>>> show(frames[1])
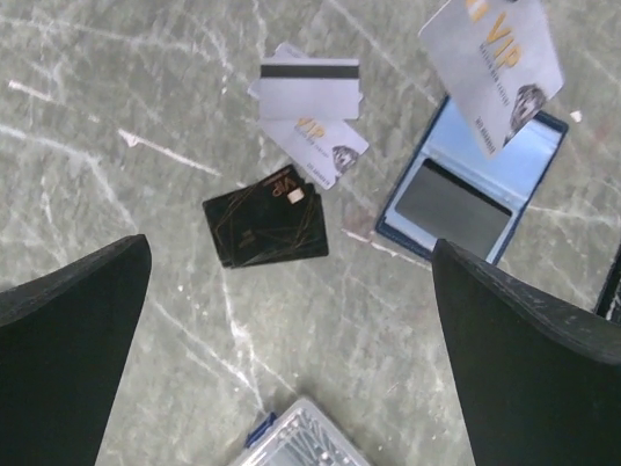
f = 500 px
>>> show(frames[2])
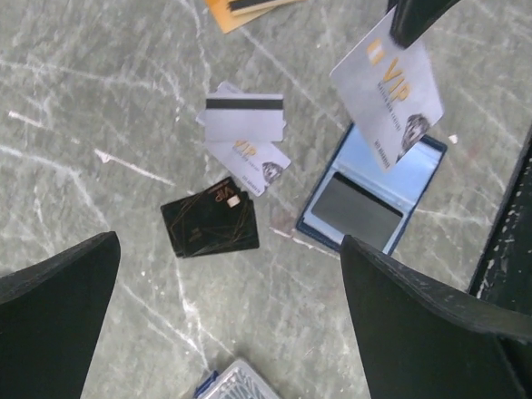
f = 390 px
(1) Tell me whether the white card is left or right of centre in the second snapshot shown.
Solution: right
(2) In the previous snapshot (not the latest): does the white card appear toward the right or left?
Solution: right
